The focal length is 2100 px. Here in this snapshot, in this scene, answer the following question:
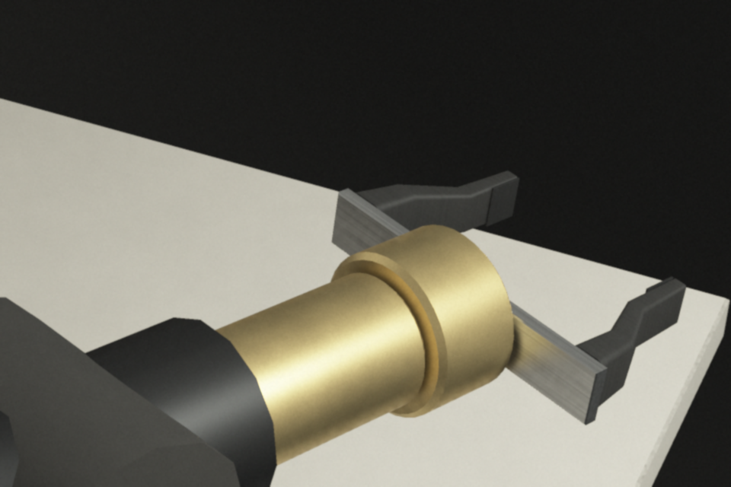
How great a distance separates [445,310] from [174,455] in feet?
0.468

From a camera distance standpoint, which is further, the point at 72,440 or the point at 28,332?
the point at 28,332

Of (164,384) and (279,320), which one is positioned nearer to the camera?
(164,384)

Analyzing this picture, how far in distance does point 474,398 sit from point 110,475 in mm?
494

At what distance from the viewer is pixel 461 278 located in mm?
733

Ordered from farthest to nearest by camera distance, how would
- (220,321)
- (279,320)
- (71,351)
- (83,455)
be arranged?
(220,321), (279,320), (71,351), (83,455)

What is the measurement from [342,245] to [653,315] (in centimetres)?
12.3

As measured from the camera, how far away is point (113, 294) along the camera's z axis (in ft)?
3.717

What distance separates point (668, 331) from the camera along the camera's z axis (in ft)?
3.698

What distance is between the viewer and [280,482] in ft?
3.337

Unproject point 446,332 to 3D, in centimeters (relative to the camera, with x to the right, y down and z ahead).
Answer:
(2.8, 3.1, 72.2)

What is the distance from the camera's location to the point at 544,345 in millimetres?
738

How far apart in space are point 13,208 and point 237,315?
0.528ft

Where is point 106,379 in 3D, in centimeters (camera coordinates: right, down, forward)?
(-7.9, 4.1, 64.2)

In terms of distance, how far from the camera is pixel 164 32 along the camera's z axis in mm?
2715

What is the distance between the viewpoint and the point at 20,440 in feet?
2.005

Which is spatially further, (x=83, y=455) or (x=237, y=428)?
(x=237, y=428)

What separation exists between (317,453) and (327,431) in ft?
1.096

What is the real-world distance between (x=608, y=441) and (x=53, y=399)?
0.482 meters

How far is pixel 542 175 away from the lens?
8.134 feet

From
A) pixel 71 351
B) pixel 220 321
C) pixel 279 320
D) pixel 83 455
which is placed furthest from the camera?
pixel 220 321

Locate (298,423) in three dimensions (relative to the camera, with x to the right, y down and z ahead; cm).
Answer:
(-2.2, 5.9, 69.0)

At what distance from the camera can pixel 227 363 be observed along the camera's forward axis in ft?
2.194
